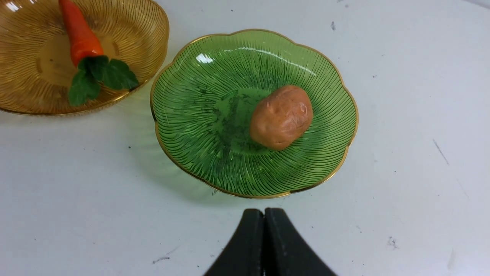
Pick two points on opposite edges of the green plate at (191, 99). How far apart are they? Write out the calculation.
True size ~ 24.5 cm
Opposite edges: (161, 73), (346, 155)
Size in pixels = sqrt((346 - 161)**2 + (155 - 73)**2) = 202 px
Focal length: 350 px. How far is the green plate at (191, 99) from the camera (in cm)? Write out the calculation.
Depth = focal length * true size / size in pixels = 350 * 24.5 / 202 = 42.5 cm
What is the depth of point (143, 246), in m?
0.365
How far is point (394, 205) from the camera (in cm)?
42.0
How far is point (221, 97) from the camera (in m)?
0.470
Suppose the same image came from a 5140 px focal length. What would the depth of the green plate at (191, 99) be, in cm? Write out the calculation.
Depth = focal length * true size / size in pixels = 5140 * 24.5 / 202 = 623.4 cm
